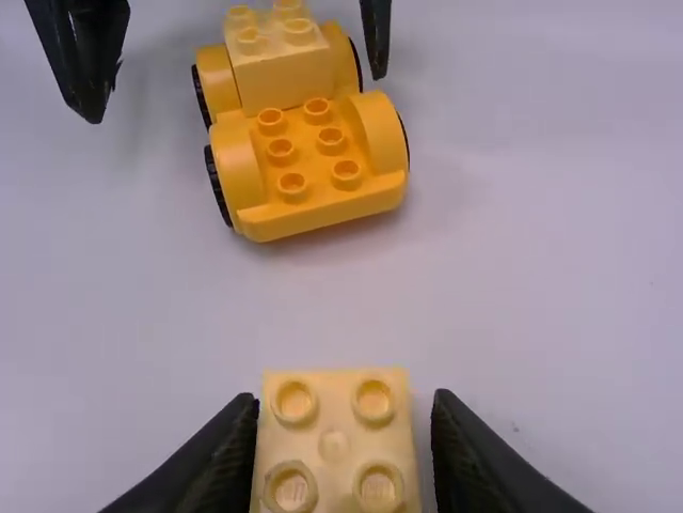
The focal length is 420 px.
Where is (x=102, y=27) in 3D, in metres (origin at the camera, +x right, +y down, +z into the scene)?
(-0.090, -0.088, 0.155)

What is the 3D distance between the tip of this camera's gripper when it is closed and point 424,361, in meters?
0.03

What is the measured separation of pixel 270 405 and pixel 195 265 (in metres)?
0.07

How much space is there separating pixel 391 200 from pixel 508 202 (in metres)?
0.05

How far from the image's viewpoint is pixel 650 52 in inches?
7.85

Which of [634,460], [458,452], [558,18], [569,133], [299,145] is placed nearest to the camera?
[458,452]

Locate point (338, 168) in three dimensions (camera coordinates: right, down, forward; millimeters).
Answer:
(-1, -28, 127)

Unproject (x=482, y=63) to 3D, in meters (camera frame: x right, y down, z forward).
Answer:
(0.067, -0.095, 0.199)

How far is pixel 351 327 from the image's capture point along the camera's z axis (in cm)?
12.3

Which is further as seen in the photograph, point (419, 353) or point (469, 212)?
point (469, 212)

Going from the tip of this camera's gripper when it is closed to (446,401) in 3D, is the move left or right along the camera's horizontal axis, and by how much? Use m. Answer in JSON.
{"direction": "right", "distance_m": 0.020}

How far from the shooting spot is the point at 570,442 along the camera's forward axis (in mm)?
102

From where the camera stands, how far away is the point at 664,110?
6.86 inches

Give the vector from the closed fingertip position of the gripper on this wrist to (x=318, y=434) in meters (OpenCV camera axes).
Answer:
(-0.006, 0.002, -0.007)

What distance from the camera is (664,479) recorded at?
0.319ft

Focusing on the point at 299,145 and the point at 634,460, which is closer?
the point at 634,460

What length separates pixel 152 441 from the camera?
10.6cm

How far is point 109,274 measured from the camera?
137mm

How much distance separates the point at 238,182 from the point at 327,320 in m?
0.05

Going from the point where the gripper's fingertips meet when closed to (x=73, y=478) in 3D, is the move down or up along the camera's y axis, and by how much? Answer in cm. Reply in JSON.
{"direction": "down", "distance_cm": 1.9}

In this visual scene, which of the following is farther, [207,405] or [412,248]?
[412,248]

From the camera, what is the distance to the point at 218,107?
143mm

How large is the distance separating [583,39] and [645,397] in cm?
18.3

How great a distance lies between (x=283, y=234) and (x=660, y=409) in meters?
0.11

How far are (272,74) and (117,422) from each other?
11.3cm

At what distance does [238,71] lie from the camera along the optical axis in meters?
0.13

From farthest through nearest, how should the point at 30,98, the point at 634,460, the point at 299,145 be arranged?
the point at 30,98
the point at 299,145
the point at 634,460
